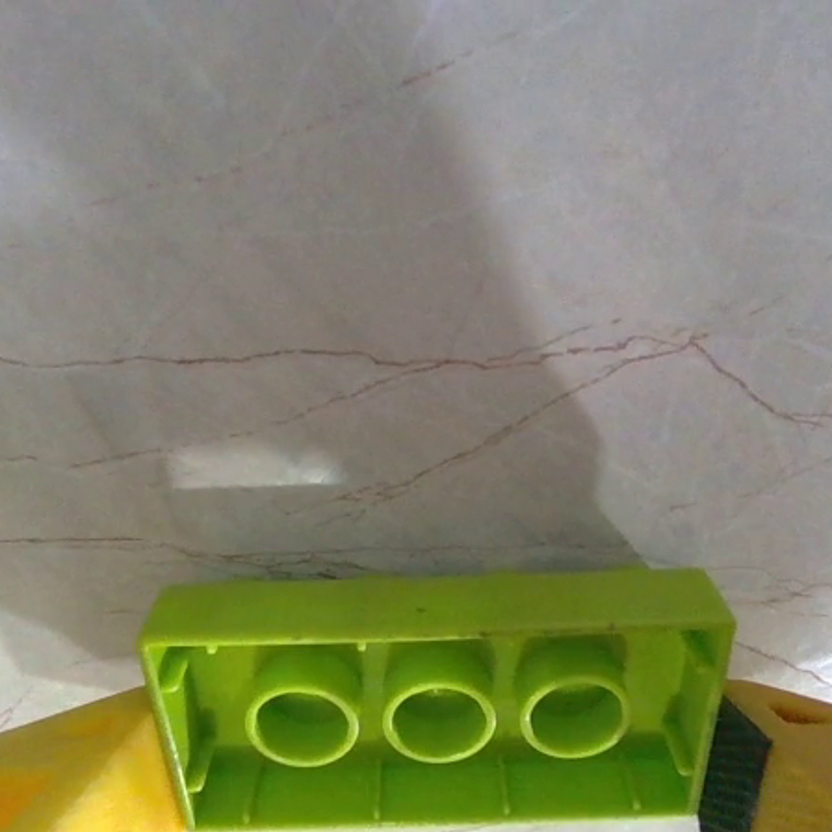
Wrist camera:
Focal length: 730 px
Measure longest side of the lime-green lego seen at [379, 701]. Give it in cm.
6.3 cm or so.
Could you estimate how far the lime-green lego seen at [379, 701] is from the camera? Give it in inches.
3.5 in from the camera.
